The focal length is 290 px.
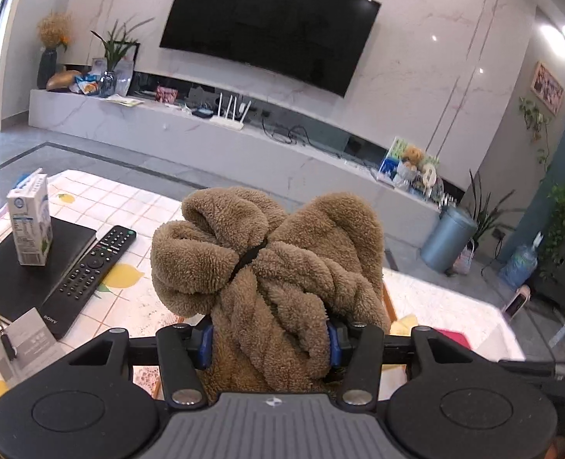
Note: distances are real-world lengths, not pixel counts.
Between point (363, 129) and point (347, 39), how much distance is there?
61.4 cm

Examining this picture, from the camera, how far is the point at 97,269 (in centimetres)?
33.3

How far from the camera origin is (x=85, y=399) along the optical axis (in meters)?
0.048

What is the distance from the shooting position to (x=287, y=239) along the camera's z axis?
0.426ft

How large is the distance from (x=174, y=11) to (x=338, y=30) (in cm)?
101.6

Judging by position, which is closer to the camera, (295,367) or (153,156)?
(295,367)

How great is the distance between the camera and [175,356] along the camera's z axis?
7.4 centimetres

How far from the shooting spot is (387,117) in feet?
5.683

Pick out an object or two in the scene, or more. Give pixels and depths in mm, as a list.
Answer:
- lemon-print tablecloth [132, 295]: 339 mm

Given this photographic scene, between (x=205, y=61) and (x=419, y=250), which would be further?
(x=419, y=250)

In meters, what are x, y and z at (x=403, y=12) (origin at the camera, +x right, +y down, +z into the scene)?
(0.791, -1.409, 1.355)

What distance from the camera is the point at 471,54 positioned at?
1.419 metres

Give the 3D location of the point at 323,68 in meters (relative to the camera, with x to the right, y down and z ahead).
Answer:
(0.251, -0.962, 1.521)

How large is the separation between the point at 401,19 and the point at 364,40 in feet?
1.214

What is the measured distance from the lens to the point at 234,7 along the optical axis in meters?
1.340

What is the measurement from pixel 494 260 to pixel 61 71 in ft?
13.356

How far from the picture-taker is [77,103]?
1488 millimetres

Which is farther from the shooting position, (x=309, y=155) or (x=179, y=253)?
(x=309, y=155)
